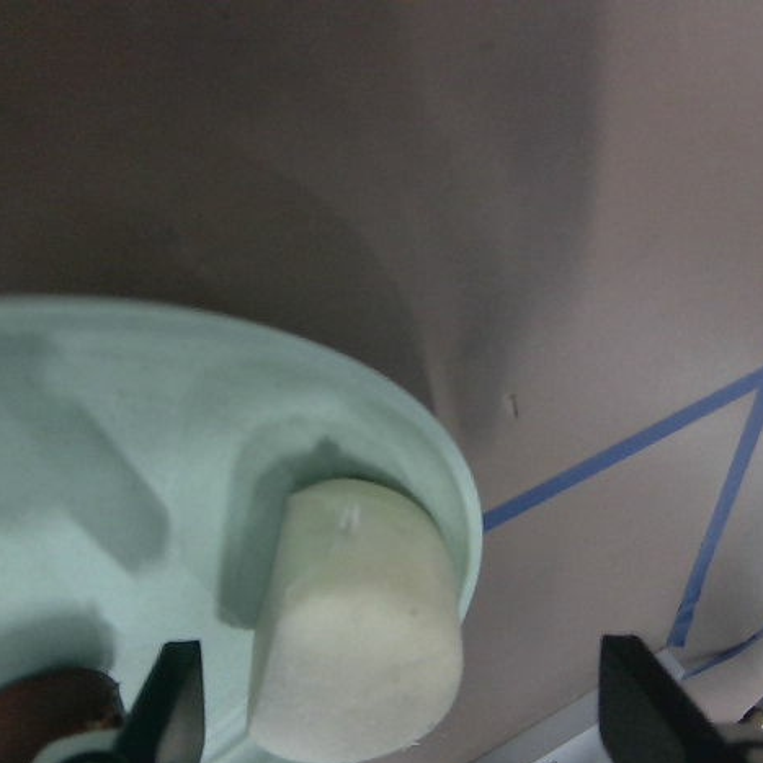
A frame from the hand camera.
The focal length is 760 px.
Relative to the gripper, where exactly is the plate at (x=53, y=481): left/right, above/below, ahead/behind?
Left by 6.2 cm, then up by 4.6 cm, then back by 2.5 cm
